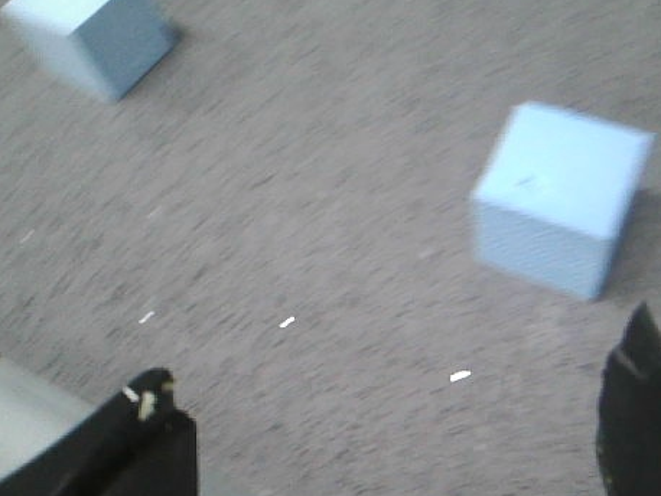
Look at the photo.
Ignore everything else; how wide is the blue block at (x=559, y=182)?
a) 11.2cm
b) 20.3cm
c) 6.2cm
c

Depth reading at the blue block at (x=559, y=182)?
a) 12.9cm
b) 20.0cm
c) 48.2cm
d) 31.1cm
d

